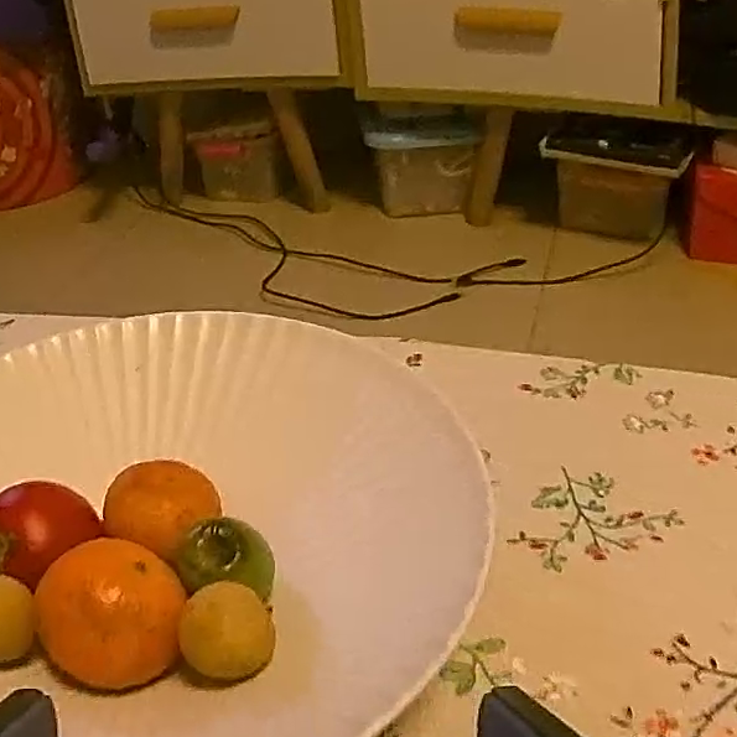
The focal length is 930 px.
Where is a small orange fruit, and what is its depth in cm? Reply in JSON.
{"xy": [112, 601], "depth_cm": 24.2}
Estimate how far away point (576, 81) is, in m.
0.962
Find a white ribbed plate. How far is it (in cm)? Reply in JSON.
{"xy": [325, 445], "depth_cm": 30.0}
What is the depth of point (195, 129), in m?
1.237
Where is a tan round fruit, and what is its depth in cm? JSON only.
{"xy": [228, 629], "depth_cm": 23.5}
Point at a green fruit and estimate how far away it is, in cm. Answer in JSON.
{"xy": [222, 550], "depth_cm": 25.7}
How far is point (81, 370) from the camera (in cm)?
33.4
